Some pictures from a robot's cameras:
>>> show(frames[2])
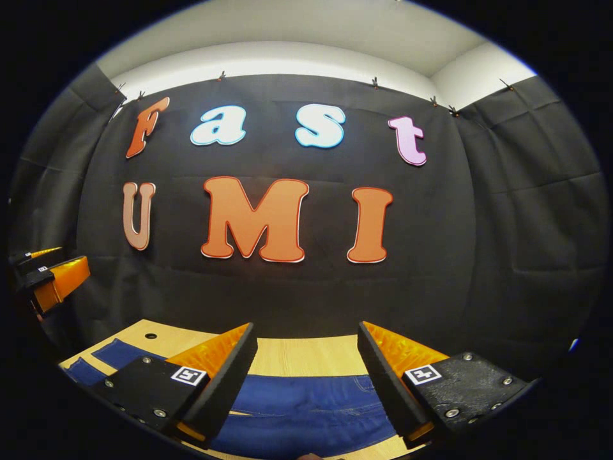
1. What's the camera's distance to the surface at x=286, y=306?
666 millimetres
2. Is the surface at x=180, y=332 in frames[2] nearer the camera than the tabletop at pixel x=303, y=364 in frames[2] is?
no
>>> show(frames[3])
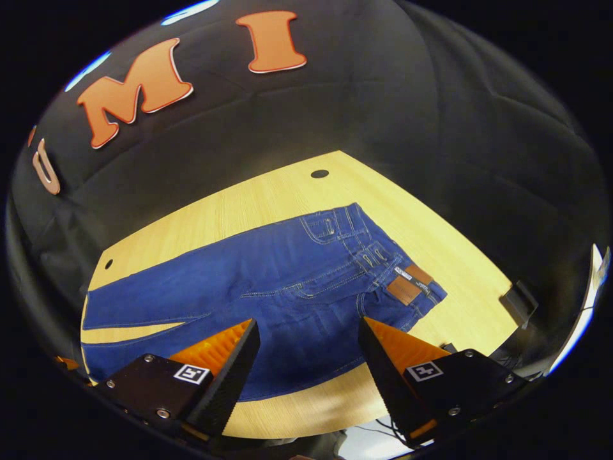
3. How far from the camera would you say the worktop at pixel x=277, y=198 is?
498 millimetres
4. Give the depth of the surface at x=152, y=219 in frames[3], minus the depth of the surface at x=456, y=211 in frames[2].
-200 millimetres
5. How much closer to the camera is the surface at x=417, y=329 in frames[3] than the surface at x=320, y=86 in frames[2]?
472 millimetres
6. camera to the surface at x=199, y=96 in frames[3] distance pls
347 millimetres
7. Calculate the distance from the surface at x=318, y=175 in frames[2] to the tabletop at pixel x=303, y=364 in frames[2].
700 millimetres
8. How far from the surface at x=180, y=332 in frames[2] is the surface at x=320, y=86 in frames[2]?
1275 millimetres
